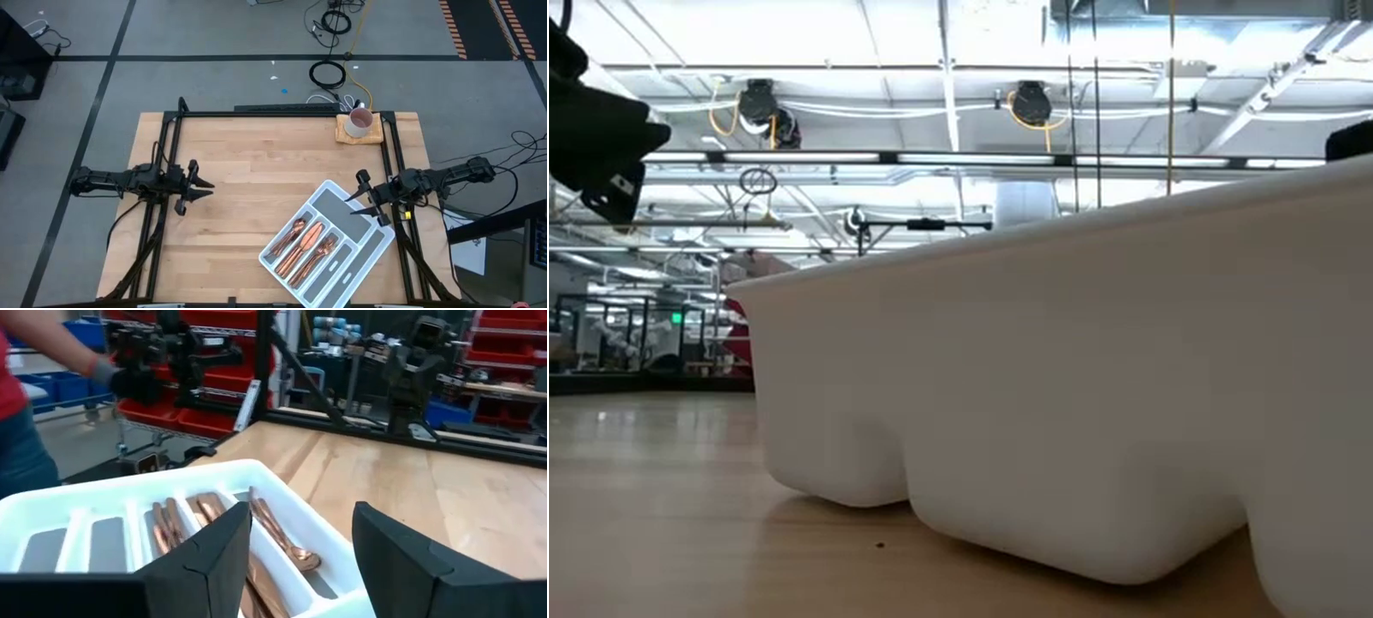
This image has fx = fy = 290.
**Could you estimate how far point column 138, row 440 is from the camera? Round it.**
2.7m

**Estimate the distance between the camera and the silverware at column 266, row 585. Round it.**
0.3m

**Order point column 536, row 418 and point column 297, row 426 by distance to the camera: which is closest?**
Point column 297, row 426

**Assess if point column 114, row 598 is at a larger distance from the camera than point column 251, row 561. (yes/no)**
No

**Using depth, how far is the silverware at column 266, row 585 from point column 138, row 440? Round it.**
2.7m

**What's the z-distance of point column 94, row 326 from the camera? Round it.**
2.8m

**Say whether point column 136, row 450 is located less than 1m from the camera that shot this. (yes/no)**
No

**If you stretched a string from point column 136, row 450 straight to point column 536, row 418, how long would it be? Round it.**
3.7m

